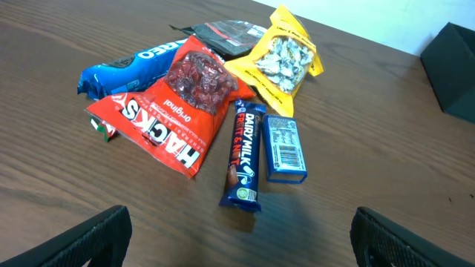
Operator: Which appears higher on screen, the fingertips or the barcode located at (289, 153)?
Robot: the barcode located at (289, 153)
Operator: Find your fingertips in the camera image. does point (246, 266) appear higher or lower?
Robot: lower
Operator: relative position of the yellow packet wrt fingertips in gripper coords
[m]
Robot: 0.043 metres right, 0.010 metres up, 0.244 metres forward
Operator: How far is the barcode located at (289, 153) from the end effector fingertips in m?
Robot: 0.167 metres
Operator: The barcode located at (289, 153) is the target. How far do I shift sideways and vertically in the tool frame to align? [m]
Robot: 0.053 metres right, 0.057 metres down
